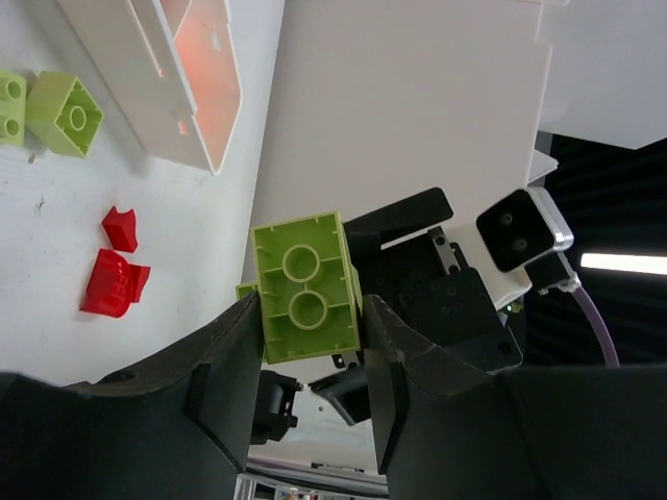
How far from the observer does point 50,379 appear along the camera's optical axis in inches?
10.57

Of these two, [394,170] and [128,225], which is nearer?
[128,225]

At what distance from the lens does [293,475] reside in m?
0.825

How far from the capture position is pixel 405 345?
0.305 feet

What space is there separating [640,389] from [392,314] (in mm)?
86

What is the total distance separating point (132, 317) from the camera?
14.50 inches

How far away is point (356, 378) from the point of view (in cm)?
18.2

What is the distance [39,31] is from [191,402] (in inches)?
9.63

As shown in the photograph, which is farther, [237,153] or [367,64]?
[367,64]

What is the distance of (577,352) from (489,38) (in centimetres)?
318.5

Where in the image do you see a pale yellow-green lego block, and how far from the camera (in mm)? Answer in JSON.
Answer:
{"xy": [305, 286], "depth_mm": 139}

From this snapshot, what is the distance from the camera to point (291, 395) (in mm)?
523

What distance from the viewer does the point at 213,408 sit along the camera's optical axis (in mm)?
77

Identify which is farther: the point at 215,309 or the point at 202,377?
the point at 215,309

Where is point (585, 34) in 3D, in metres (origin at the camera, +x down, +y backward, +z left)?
(-0.468, -0.854, -0.528)

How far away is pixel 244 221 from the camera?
732 mm

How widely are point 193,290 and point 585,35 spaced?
3.081 ft

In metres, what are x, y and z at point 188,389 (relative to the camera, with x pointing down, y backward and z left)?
(0.022, -0.067, 0.024)
